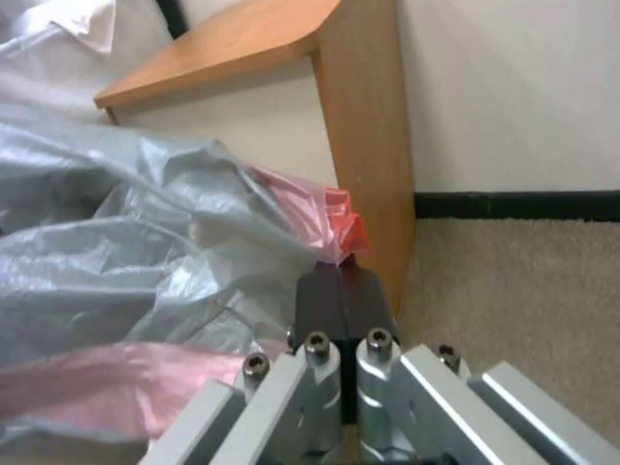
Query: Estimate depth: the point at (x=374, y=86).
[A] 0.255 m
[B] 0.471 m
Result: [B]
Query: Which is at a greater distance from the camera, the point at (x=568, y=135) or the point at (x=258, y=123)?
[A] the point at (x=568, y=135)
[B] the point at (x=258, y=123)
Result: [A]
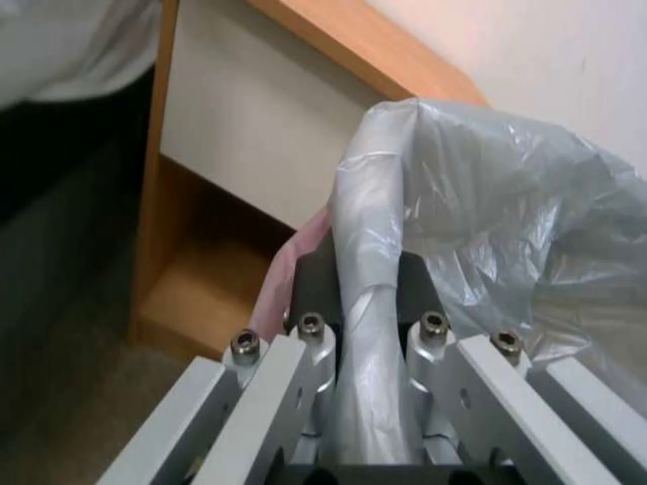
Query: Estimate depth: the point at (x=186, y=333).
[A] 0.495 m
[B] 0.814 m
Result: [A]
Query: Which is at a greater distance from the camera, the point at (x=286, y=141) or the point at (x=511, y=412)?
[A] the point at (x=511, y=412)
[B] the point at (x=286, y=141)
Result: [B]
